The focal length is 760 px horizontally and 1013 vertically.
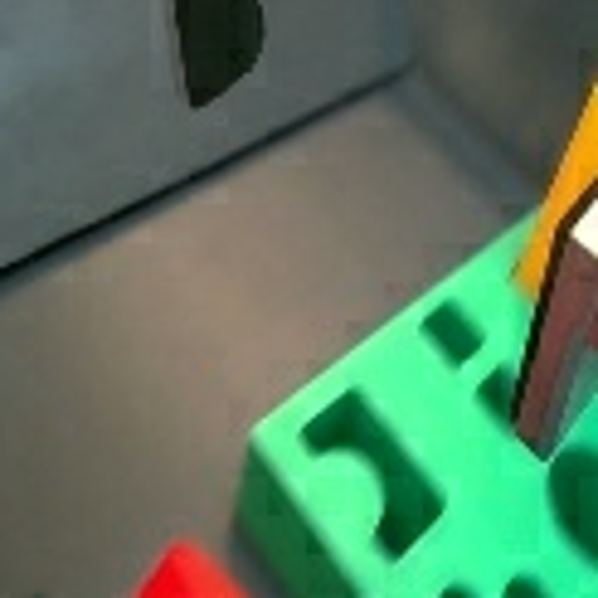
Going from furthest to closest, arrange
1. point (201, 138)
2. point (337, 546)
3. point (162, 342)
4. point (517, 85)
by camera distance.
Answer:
point (517, 85)
point (201, 138)
point (162, 342)
point (337, 546)

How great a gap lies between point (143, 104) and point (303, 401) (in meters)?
0.192

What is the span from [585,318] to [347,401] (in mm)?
251

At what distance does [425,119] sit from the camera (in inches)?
22.70

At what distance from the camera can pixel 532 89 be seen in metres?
0.543

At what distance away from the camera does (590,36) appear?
1.660ft

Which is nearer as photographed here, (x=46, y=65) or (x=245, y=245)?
(x=46, y=65)

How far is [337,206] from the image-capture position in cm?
50.3

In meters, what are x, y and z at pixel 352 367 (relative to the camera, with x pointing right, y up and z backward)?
(0.026, -0.025, -0.364)

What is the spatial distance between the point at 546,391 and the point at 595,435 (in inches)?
10.85

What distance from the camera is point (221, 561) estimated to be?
0.351 meters

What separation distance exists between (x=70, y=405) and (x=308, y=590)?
13.9 cm

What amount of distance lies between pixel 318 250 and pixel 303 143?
7.9 centimetres

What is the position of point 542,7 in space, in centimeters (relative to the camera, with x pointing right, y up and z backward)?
(16.8, 15.1, -52.6)

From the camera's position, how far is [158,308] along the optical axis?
0.425m

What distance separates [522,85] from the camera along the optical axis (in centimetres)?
54.8

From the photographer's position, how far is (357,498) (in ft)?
1.066

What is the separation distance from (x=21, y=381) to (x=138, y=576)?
0.328 ft

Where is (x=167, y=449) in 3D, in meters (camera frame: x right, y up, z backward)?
(-0.065, -0.057, -0.378)

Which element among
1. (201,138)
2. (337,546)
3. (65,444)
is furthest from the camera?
(201,138)

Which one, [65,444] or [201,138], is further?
[201,138]

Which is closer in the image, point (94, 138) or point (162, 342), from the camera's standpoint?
point (162, 342)

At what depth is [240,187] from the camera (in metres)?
0.493
